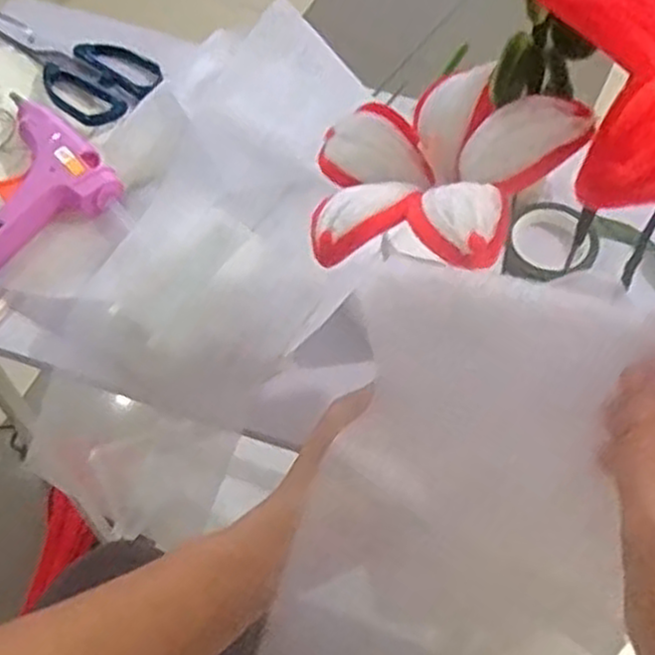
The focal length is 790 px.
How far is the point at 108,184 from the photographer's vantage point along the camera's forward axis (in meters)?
0.48

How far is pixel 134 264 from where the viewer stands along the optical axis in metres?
0.45

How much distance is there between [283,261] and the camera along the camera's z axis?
0.45 metres

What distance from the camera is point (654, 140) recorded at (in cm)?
26.0

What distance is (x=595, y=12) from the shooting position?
0.878 ft

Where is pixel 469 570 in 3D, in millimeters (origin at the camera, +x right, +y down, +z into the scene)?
(58, 100, 318)

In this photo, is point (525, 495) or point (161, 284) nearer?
point (525, 495)

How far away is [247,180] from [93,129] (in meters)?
0.14

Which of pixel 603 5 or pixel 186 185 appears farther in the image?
pixel 186 185

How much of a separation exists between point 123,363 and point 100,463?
0.68 meters

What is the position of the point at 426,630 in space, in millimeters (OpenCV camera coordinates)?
(42, 128, 323)

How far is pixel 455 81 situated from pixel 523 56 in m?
0.03

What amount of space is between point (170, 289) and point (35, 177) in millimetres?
123

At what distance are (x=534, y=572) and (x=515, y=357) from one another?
0.305 ft

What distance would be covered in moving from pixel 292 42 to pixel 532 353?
0.29 metres

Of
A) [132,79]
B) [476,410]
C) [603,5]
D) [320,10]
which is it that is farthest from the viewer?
[320,10]

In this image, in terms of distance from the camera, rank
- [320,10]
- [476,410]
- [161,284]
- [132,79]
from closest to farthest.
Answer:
[476,410] < [161,284] < [132,79] < [320,10]

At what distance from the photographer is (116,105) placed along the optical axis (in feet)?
1.79

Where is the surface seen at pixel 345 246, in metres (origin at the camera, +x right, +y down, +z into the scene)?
(0.006, -0.029, 0.295)

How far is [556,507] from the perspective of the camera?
308 millimetres

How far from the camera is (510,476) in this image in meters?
0.31

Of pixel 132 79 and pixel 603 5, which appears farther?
pixel 132 79

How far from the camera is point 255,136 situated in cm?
47.1
